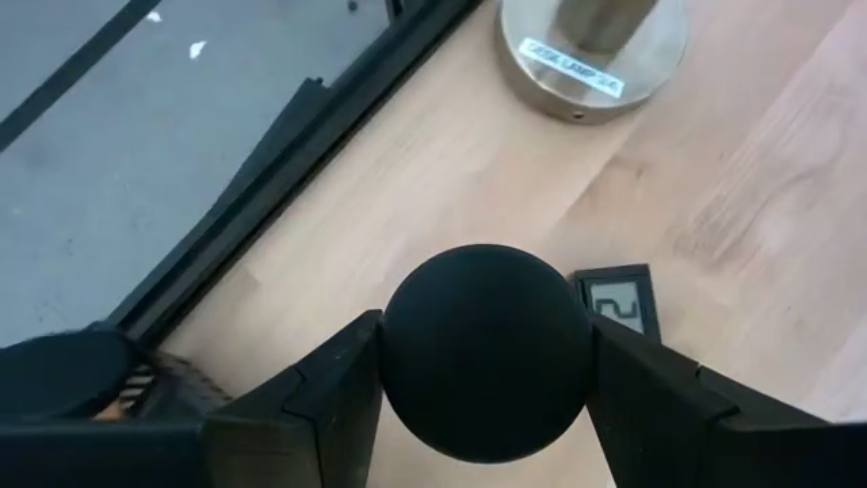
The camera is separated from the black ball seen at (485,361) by 8.4 cm.
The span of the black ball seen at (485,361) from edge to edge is 4.2 cm.
